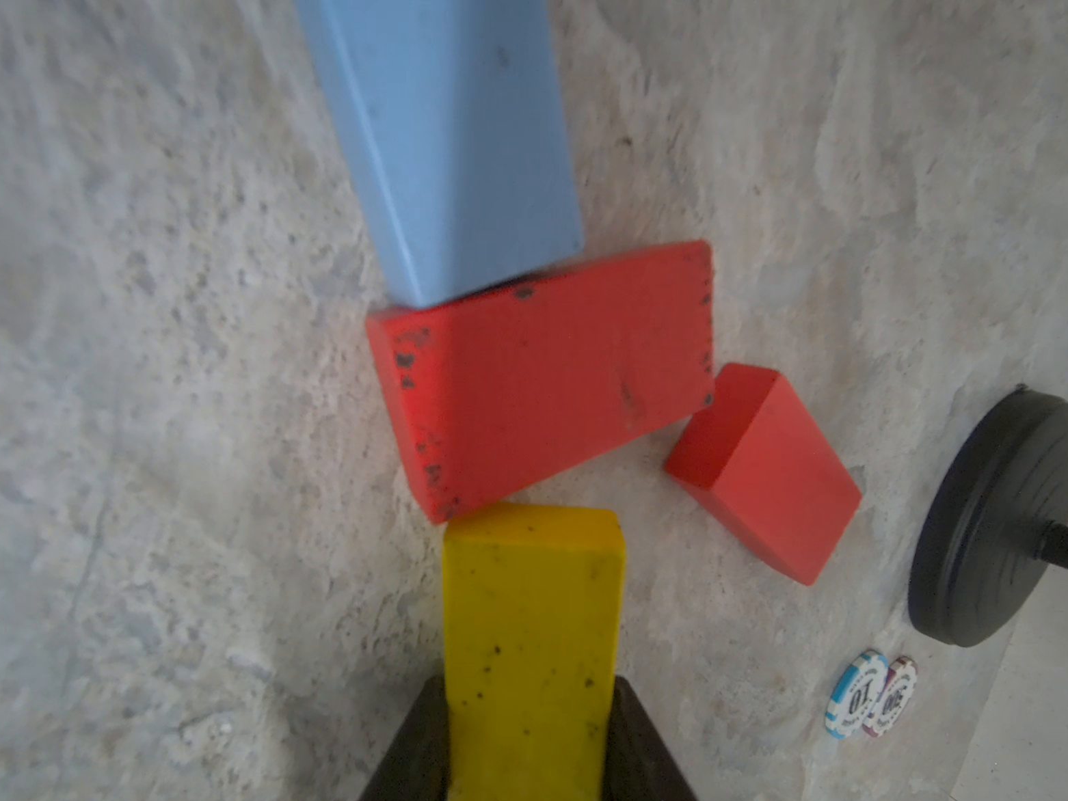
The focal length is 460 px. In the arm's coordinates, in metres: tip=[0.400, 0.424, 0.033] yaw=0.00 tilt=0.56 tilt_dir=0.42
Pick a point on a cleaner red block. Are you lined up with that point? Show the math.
Cleaner red block: pixel (764, 467)
Where the gripper would land: (523, 694)
Gap right in the picture ≈ 0.057 m
Gap up in the picture ≈ 0.040 m
Picture right, in the arm's axes = (cos(yaw), sin(yaw)) = (cos(0.00), sin(0.00)) = (1.000, 0.000)
Picture up, in the arm's axes = (-sin(yaw), cos(yaw)) = (0.000, 1.000)
Move = gap right × picture right + gap up × picture up = 0.057 × (1.000, 0.000) + 0.040 × (0.000, 1.000) = (0.057, 0.040) m
Target = tip + move = (0.400, 0.424) + (0.057, 0.040) = (0.457, 0.464) m
Length of the move = √(0.057² + 0.040²) = 0.070 m
Lined up (within 0.02 m)? 0.070 ≥ 0.02, so no
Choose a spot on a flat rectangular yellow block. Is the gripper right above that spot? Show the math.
Flat rectangular yellow block: pixel (529, 624)
Where the gripper would land: (523, 694)
Gap right in the picture ≈ -0.006 m
Gap up in the picture ≈ 0.024 m
Picture right, in the arm's axes = (cos(yaw), sin(yaw)) = (cos(0.00), sin(0.00)) = (1.000, 0.000)
Picture up, in the arm's axes = (-sin(yaw), cos(yaw)) = (0.000, 1.000)
Move = gap right × picture right + gap up × picture up = -0.006 × (1.000, 0.000) + 0.024 × (0.000, 1.000) = (-0.006, 0.024) m
Target = tip + move = (0.400, 0.424) + (-0.006, 0.024) = (0.394, 0.448) m
Length of the move = √((-0.006)² + 0.024²) = 0.025 m
Lined up (within 0.02 m)? 0.025 ≥ 0.02, so no
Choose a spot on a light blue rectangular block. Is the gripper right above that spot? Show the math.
Light blue rectangular block: pixel (451, 143)
Where the gripper would land: (523, 694)
Gap right in the picture ≈ -0.016 m
Gap up in the picture ≈ 0.091 m
Picture right, in the arm's axes = (cos(yaw), sin(yaw)) = (cos(0.00), sin(0.00)) = (1.000, 0.000)
Picture up, in the arm's axes = (-sin(yaw), cos(yaw)) = (0.000, 1.000)
Move = gap right × picture right + gap up × picture up = -0.016 × (1.000, 0.000) + 0.091 × (0.000, 1.000) = (-0.016, 0.091) m
Target = tip + move = (0.400, 0.424) + (-0.016, 0.091) = (0.384, 0.515) m
Length of the move = √((-0.016)² + 0.091²) = 0.092 m
Lined up (within 0.02 m)? 0.092 ≥ 0.02, so no
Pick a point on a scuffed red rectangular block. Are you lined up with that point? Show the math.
Scuffed red rectangular block: pixel (543, 383)
Where the gripper would land: (523, 694)
Gap right in the picture ≈ -0.002 m
Gap up in the picture ≈ 0.061 m
Picture right, in the arm's axes = (cos(yaw), sin(yaw)) = (cos(0.00), sin(0.00)) = (1.000, 0.000)
Picture up, in the arm's axes = (-sin(yaw), cos(yaw)) = (0.000, 1.000)
Move = gap right × picture right + gap up × picture up = -0.002 × (1.000, 0.000) + 0.061 × (0.000, 1.000) = (-0.002, 0.061) m
Target = tip + move = (0.400, 0.424) + (-0.002, 0.061) = (0.398, 0.485) m
Length of the move = √((-0.002)² + 0.061²) = 0.061 m
Lined up (within 0.02 m)? 0.061 ≥ 0.02, so no
